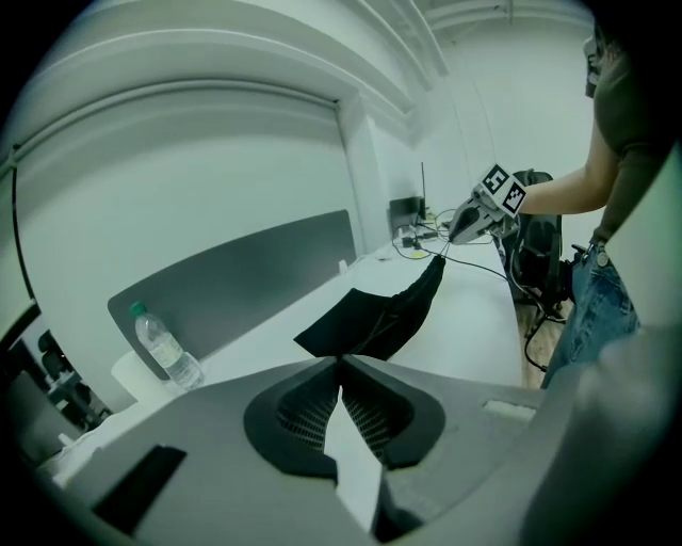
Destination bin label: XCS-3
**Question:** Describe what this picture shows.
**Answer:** A fisheye view over a gripper's black fingers shows a black item held up above a white table by a second gripper, with a person in jeans on the right and a plastic bottle on the left.

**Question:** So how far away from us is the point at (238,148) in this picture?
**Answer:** The point at (238,148) lies at roughly 50.5 cm from the camera.

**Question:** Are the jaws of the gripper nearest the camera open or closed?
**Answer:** They look partly open at the front, with a gap between them.

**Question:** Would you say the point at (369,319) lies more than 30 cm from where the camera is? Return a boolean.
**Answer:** true

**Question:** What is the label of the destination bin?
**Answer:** It is XCS-3

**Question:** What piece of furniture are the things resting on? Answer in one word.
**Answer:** Table

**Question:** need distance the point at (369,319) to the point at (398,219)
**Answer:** The 3D distance between the point at (369,319) and the point at (398,219) comes to 89.0 cm.

